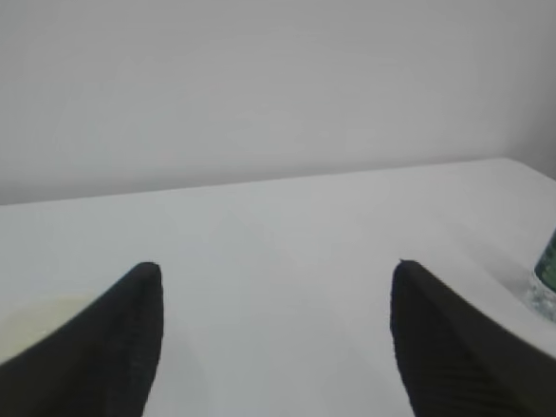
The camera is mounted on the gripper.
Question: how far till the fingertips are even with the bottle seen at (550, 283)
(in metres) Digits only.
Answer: 0.270

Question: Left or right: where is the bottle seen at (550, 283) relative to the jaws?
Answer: right

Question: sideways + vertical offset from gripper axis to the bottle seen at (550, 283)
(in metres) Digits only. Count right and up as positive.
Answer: [0.255, -0.178]

